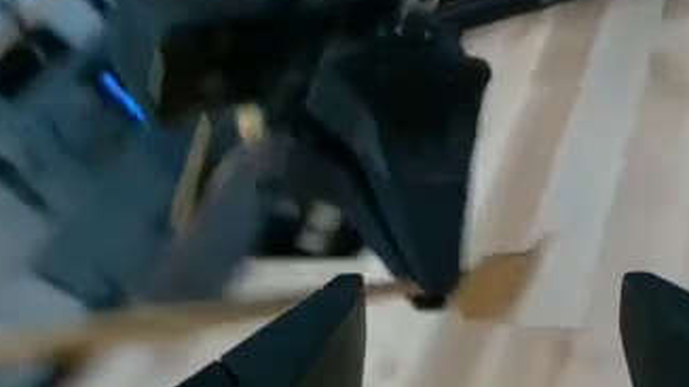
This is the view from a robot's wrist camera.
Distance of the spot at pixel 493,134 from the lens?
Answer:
Approximately 445 mm
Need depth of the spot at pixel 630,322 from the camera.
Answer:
Approximately 97 mm
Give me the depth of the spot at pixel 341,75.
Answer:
Approximately 216 mm
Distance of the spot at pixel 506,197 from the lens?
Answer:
Approximately 393 mm
